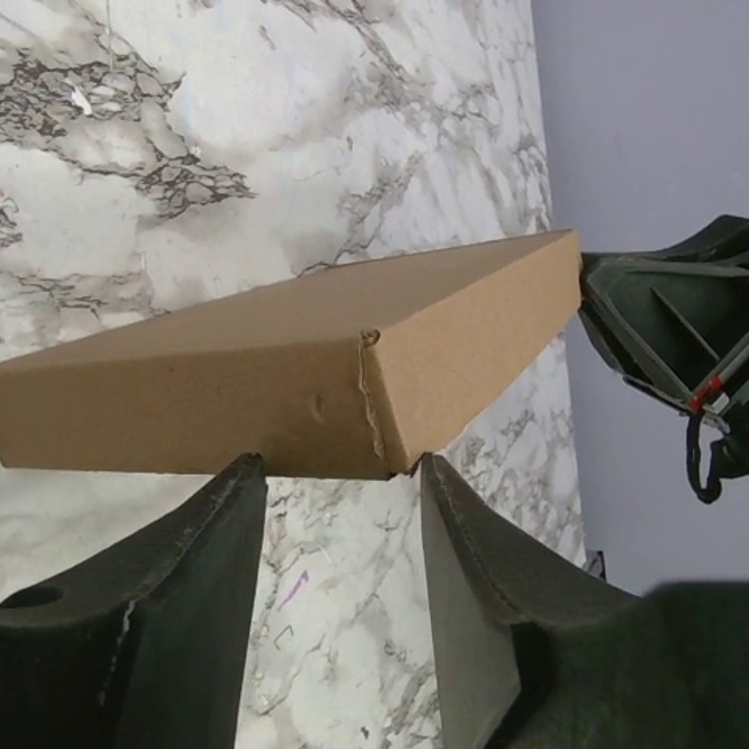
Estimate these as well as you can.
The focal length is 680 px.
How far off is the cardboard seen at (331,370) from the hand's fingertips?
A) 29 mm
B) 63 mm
A) 29 mm
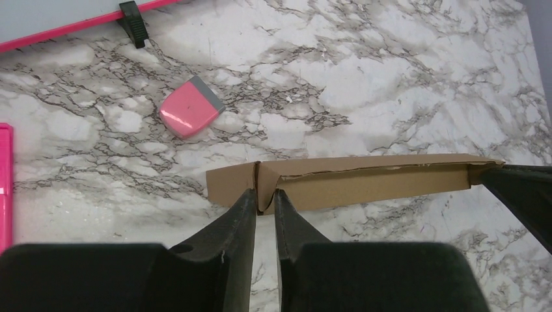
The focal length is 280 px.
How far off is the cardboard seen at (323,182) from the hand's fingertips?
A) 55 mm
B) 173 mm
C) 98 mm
A) 55 mm
